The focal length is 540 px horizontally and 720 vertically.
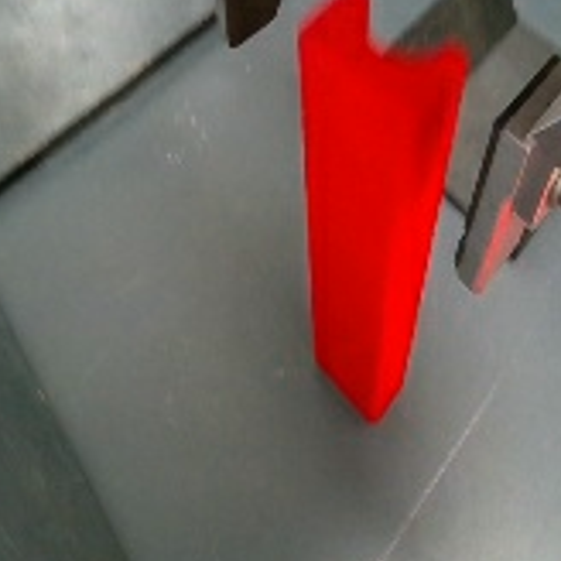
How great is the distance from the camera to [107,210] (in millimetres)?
307

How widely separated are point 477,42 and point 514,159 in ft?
0.81

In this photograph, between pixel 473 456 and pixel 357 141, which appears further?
pixel 473 456

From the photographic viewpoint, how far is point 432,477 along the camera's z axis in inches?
9.30

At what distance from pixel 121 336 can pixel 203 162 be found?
9.0 centimetres

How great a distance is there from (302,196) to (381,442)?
112 mm

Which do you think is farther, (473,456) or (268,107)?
(268,107)

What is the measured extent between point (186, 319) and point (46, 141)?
4.93 inches

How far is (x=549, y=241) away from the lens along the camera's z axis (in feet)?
0.91

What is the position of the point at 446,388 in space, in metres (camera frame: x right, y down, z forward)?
(0.078, 0.038, 0.251)

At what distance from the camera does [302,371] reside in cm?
26.1

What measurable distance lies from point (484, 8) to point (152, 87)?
0.701 feet

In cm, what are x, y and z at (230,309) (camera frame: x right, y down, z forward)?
(-2.5, 1.1, 27.7)

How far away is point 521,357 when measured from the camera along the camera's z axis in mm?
254

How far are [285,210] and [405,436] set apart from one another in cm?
11.2

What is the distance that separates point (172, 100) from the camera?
1.107 feet

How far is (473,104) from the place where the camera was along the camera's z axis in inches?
12.19

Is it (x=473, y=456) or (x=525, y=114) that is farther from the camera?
(x=473, y=456)

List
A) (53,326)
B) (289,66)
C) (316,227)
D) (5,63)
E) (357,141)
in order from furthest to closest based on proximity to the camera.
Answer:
(289,66), (5,63), (53,326), (316,227), (357,141)

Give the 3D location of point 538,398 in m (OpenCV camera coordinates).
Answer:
(0.121, 0.041, 0.245)

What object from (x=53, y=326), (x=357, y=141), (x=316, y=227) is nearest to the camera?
(x=357, y=141)

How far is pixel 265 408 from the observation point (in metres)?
0.26

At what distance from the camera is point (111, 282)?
0.29 m
